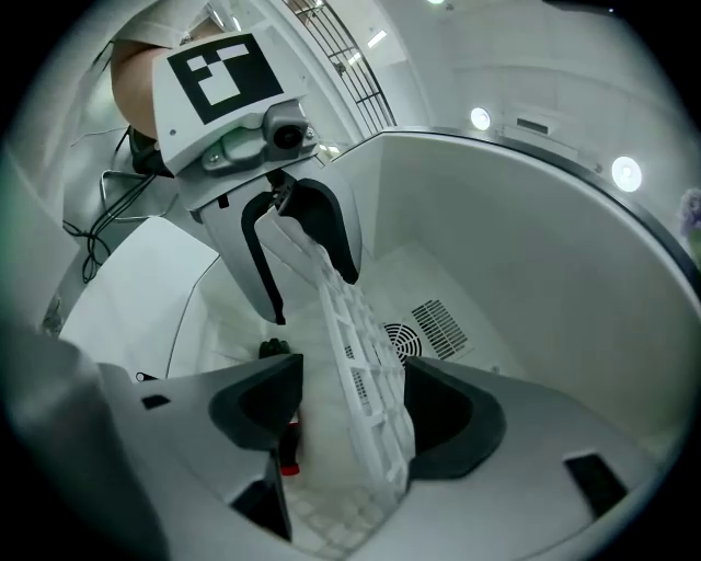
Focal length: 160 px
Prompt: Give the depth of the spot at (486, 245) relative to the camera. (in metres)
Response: 0.133 metres

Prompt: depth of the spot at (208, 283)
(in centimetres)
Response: 25.0 centimetres

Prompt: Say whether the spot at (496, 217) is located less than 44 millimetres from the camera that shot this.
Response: no

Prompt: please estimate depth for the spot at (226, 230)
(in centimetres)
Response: 10.2 centimetres

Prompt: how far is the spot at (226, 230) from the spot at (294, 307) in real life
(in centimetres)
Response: 28.4 centimetres

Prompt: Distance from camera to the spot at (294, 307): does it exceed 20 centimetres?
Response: yes

